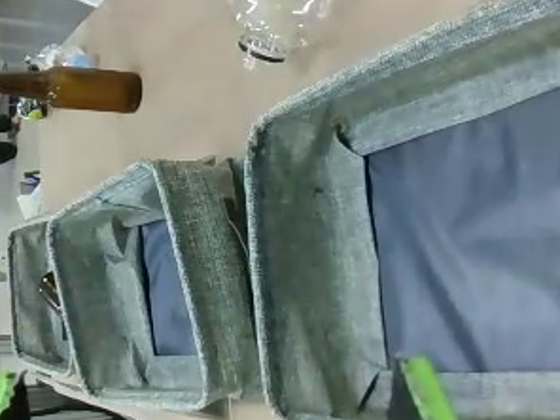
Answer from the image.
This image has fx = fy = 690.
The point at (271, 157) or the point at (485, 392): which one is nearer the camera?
The point at (485, 392)

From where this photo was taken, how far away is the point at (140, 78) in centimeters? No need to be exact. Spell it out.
Eighty-three centimetres

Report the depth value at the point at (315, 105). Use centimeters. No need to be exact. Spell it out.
Forty-five centimetres

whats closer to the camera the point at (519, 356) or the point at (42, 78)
The point at (519, 356)

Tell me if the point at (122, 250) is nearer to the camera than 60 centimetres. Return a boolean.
False

